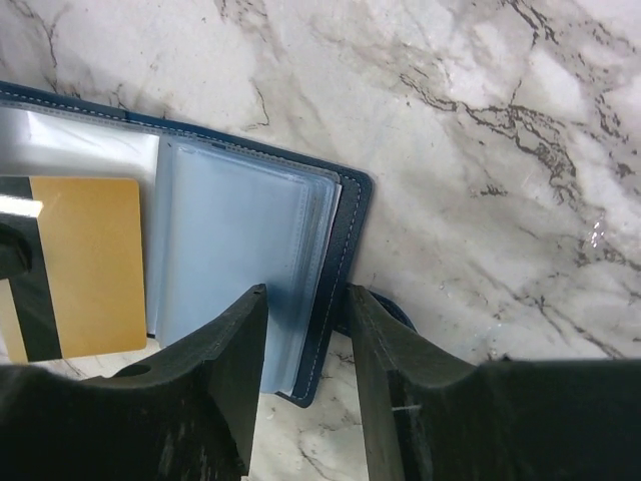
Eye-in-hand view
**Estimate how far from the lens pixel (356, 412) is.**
Approx. 16.7 cm

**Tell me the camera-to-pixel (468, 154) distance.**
Approx. 12.7 cm

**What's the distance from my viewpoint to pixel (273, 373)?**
Approx. 16.3 cm

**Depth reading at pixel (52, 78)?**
Approx. 17.5 cm

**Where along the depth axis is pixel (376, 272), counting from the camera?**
Approx. 14.8 cm

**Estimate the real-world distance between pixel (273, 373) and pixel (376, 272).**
Approx. 6.1 cm

